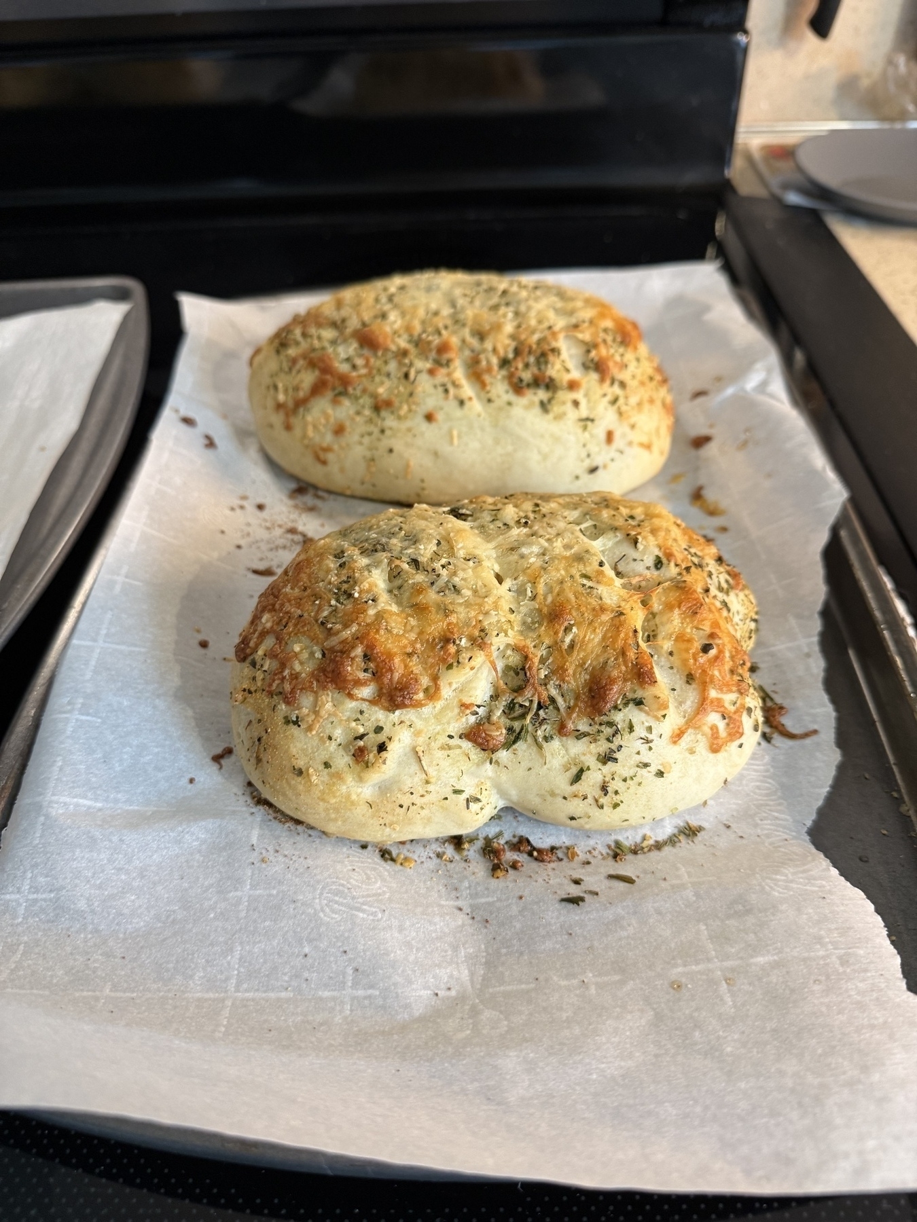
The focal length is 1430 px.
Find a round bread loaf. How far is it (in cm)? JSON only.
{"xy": [496, 669], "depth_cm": 52.0}
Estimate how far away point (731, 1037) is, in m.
0.459
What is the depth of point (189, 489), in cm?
67.0
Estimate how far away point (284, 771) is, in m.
0.518
